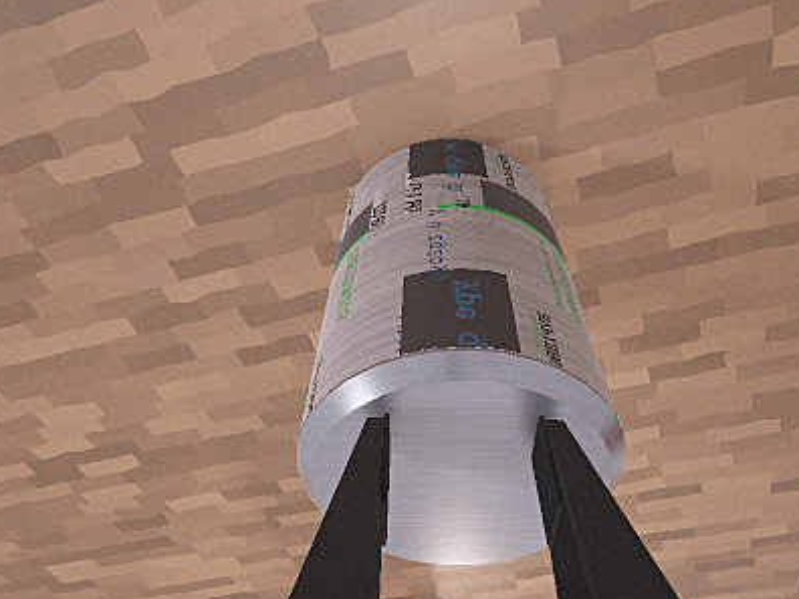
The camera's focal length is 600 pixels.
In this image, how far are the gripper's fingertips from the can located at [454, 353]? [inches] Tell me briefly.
The can located at [454, 353] lies roughly 0.7 inches from the fingertips.
